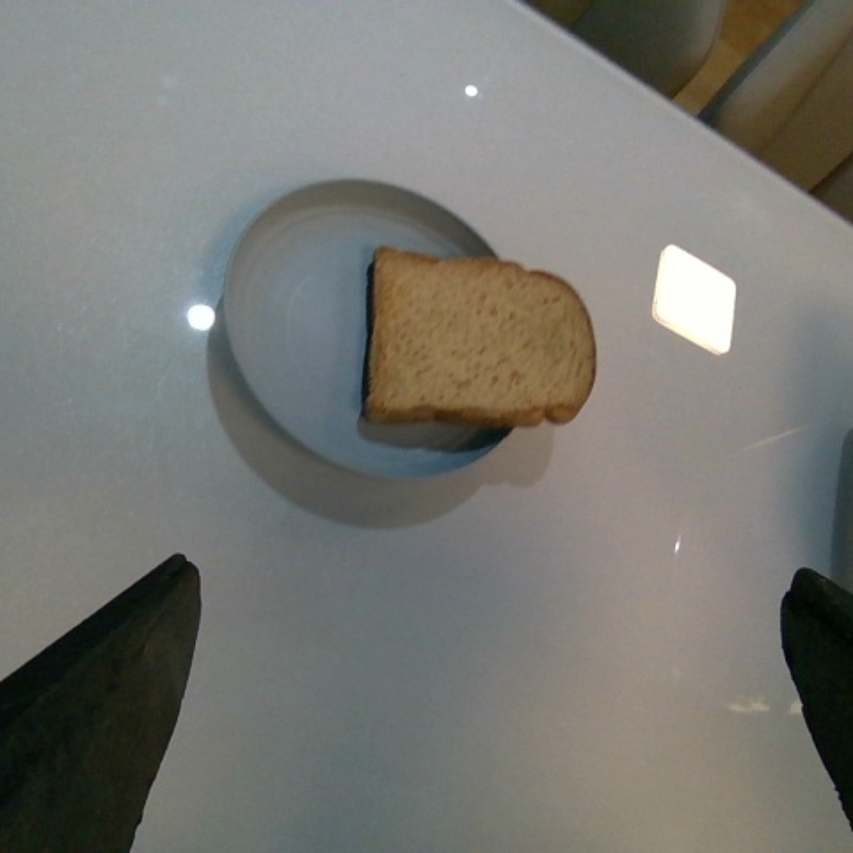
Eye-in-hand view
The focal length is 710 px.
Estimate where the bread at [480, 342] is relative to the camera in 3D, returning x, y, z in metres with axes x forward, y left, z up. (0.418, -0.035, 0.055)
